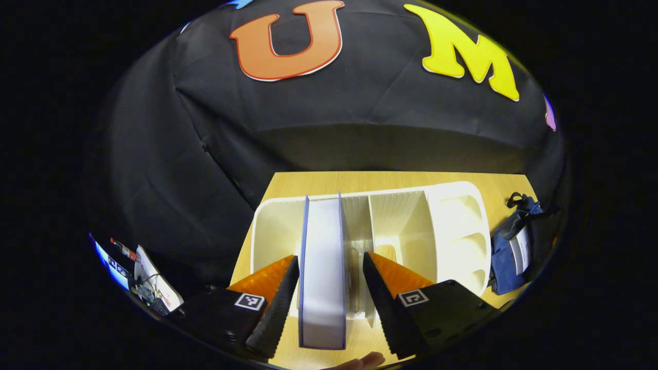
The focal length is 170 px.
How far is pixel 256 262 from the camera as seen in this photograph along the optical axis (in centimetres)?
19.6

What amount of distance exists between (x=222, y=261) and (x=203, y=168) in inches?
25.18

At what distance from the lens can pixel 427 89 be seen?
26.5 centimetres

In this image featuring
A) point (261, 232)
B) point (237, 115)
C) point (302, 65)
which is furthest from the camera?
point (237, 115)

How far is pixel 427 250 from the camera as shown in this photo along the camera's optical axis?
0.197m

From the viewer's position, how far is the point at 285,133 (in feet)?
1.418

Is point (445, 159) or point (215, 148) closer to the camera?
point (445, 159)

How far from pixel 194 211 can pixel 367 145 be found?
28.37 inches

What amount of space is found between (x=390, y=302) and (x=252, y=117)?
0.515 m

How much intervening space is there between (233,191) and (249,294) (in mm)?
681

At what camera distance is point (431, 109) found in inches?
11.82

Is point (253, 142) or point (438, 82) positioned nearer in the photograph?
point (438, 82)

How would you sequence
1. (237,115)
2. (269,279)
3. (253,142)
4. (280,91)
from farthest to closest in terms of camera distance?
(253,142) > (237,115) > (280,91) > (269,279)

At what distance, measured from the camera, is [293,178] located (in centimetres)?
53.9

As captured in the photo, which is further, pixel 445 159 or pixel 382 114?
pixel 445 159

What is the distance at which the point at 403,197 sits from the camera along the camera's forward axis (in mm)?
217

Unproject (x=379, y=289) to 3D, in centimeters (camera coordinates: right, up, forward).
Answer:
(3.4, -7.8, 8.5)

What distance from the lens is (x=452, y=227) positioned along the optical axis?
0.180 metres

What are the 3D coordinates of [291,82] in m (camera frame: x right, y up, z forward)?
(-0.090, 0.291, 0.316)

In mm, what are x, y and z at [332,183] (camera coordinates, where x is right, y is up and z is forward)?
(13, 12, 494)

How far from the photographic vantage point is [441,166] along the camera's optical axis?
1.417 ft

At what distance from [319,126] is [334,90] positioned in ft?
0.388

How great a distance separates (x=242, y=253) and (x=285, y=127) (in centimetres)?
41.8
